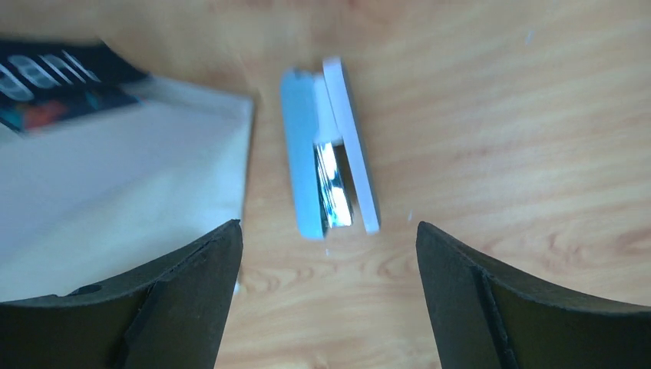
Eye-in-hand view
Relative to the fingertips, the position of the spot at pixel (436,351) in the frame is lower.
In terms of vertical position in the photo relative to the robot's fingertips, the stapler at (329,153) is further up.
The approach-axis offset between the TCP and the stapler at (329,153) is 2.3 in.
